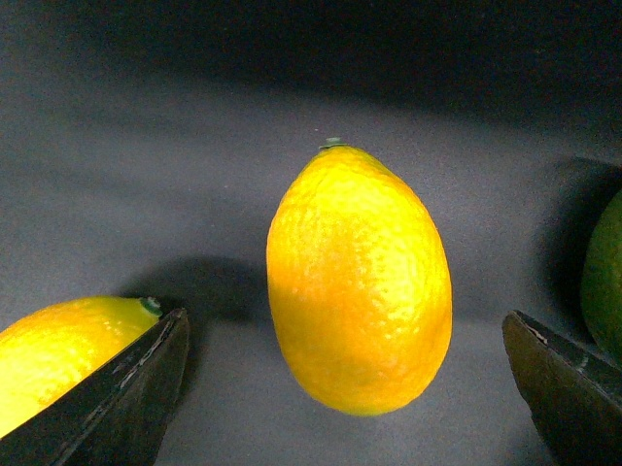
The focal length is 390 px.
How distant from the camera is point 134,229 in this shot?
0.497 ft

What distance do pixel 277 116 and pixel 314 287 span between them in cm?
7.8

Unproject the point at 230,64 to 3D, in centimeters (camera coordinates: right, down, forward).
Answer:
(-3.1, -6.6, 14.6)

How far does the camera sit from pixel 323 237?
0.10 m

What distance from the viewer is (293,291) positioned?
0.10 metres

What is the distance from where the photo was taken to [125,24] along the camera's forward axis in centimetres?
14.7

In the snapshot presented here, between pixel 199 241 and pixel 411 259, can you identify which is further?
pixel 199 241

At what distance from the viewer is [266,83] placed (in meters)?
0.15

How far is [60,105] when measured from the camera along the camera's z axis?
15.1cm

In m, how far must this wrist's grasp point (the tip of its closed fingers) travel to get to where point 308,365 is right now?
0.01

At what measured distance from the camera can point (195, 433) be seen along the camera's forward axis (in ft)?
0.51

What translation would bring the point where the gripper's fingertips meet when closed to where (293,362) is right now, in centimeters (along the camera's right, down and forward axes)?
(-1.3, 1.2, 0.7)

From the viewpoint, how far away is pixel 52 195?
153 millimetres

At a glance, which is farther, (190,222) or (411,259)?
(190,222)

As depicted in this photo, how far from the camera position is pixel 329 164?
0.354 feet

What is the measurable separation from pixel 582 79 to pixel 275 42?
4.48 inches

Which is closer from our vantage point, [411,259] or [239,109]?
[411,259]

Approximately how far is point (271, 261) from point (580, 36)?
0.14 metres

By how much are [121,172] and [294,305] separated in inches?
3.77

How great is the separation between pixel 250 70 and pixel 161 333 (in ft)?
0.34

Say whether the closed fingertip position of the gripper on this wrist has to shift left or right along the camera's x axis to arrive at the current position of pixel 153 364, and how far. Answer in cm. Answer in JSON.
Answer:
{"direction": "left", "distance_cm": 4.1}

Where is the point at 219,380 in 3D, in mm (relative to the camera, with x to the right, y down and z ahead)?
(-36, 56, 153)

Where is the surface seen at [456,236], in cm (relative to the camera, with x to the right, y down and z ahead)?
(5.5, 0.0, 14.6)

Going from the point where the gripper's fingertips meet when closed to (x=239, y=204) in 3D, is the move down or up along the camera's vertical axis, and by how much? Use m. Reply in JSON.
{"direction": "up", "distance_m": 0.035}
